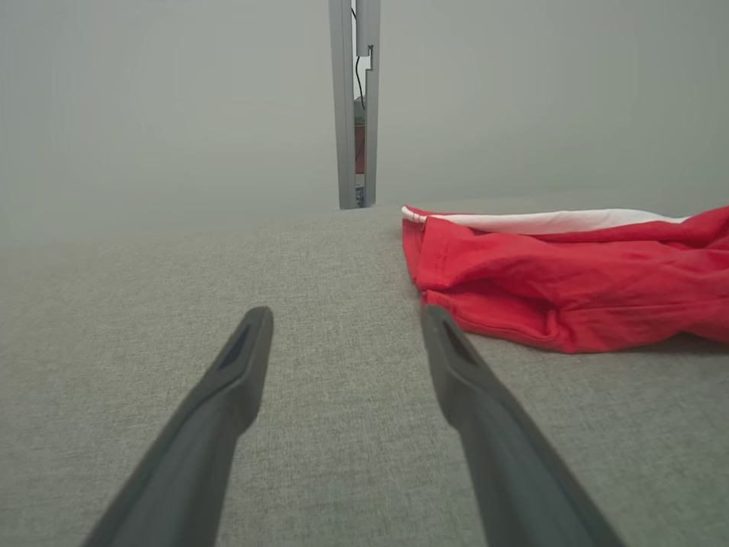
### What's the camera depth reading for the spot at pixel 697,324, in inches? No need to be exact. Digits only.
7

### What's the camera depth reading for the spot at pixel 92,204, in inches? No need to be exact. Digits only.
25

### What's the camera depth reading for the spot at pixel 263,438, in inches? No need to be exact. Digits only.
7

